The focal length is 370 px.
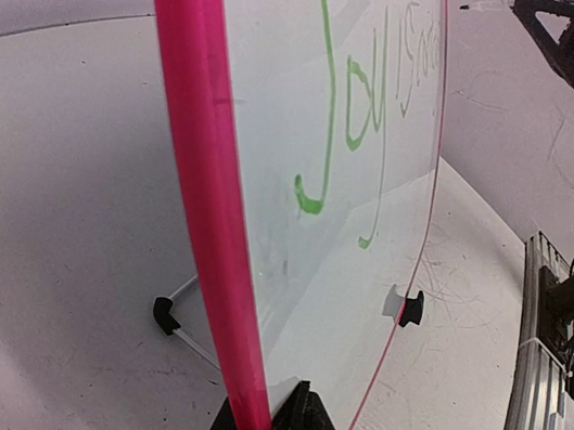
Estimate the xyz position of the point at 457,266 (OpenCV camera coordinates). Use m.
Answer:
(0.218, 0.066, 0.435)

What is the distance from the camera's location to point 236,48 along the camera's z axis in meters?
0.047

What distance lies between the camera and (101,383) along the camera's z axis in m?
0.179

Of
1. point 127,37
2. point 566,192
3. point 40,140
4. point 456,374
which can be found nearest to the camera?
point 40,140

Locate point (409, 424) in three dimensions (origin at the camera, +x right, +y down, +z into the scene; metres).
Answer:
(0.101, 0.170, 0.257)

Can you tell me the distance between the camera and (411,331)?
0.324 metres

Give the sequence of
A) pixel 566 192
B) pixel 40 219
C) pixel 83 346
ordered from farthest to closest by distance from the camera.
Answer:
pixel 566 192, pixel 40 219, pixel 83 346

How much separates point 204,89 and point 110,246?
0.230m

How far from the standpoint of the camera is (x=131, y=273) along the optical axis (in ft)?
0.765

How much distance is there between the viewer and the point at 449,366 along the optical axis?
1.043ft

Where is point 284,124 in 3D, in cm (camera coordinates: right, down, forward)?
(0.0, -1.7, 6.6)

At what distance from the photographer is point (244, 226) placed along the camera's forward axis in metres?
0.057

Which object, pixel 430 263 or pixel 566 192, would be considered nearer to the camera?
pixel 430 263

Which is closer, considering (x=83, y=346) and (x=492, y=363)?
(x=83, y=346)

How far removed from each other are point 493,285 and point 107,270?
1.543 feet

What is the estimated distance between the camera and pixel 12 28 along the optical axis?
0.351 metres

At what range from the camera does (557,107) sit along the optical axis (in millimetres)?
513

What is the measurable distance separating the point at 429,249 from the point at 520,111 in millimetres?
358

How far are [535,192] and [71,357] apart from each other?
2.403 feet

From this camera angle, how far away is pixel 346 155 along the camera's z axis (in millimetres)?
105

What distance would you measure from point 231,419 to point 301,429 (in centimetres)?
1.5

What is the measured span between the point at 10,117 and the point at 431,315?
0.448 m

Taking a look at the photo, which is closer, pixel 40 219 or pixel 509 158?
pixel 40 219
